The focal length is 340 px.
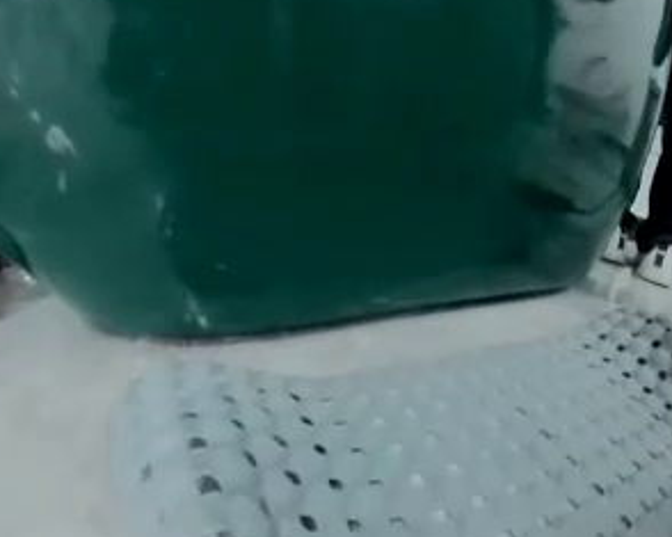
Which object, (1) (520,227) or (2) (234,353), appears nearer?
(2) (234,353)

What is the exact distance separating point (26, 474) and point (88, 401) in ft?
0.283

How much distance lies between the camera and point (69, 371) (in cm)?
26.8

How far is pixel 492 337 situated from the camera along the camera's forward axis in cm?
35.7

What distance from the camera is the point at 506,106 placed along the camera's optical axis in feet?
0.973

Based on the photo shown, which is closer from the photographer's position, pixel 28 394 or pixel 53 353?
pixel 28 394

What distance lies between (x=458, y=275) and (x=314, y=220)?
0.179 m

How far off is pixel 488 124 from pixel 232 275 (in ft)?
0.810

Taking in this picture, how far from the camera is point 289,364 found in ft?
0.945

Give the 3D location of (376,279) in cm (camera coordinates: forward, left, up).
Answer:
(33.8, -3.8, -1.0)

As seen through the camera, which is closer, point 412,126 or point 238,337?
point 412,126

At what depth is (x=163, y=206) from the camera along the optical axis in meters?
0.238

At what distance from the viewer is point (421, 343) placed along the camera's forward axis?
333 millimetres

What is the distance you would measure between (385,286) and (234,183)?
173mm

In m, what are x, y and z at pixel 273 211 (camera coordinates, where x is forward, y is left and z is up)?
(0.268, 0.046, 0.044)

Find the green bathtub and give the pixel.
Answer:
(259, 51)

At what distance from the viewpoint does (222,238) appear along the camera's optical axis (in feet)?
0.869

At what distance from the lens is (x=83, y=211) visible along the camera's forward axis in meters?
0.223
